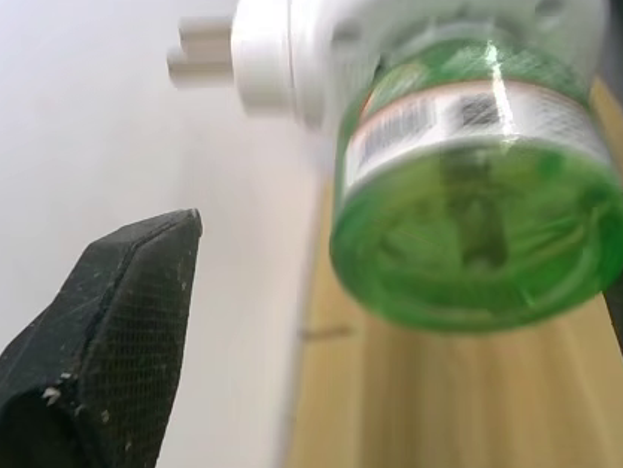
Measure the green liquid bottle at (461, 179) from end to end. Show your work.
Real size ≈ 4.8 cm
Endpoints: (414, 52), (515, 325)
Apparent size = √((515 - 414)² + (325 - 52)²) = 291 px
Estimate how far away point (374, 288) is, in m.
0.092
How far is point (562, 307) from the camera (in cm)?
9.1
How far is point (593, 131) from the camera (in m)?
0.086
